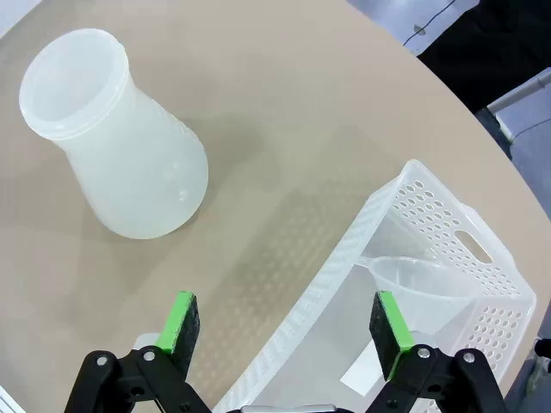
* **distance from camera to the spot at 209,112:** 0.27 m.
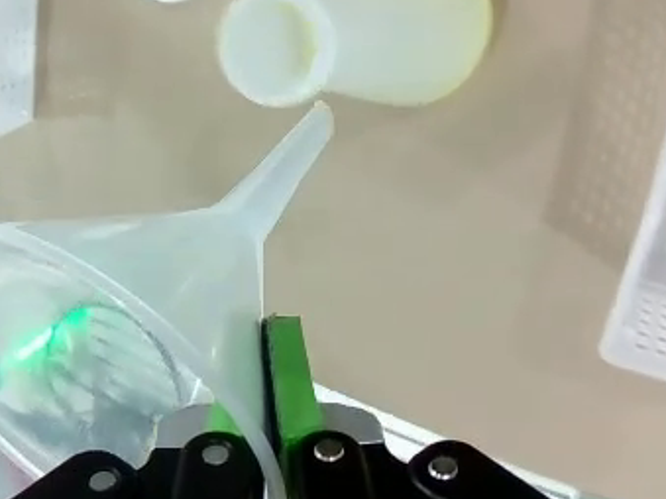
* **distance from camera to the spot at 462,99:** 0.41 m.
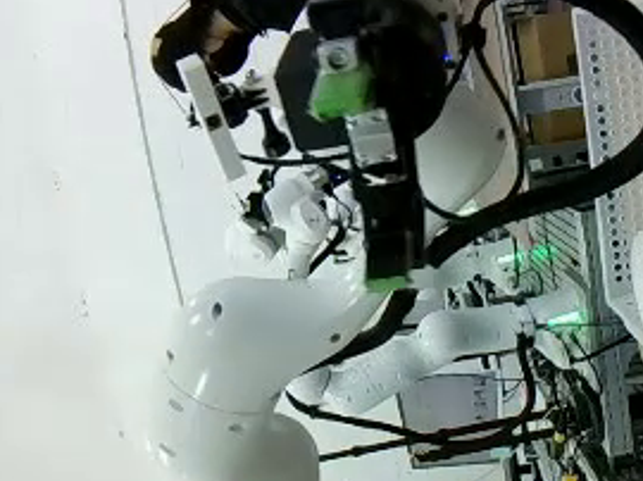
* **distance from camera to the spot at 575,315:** 1.93 m.
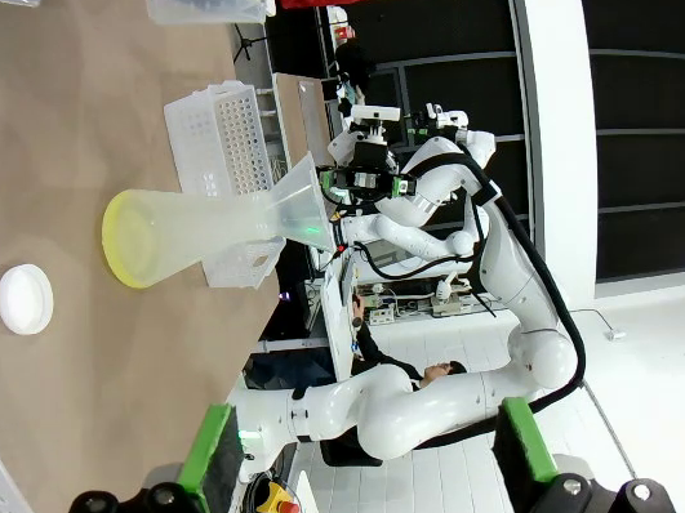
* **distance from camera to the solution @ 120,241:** 0.42 m.
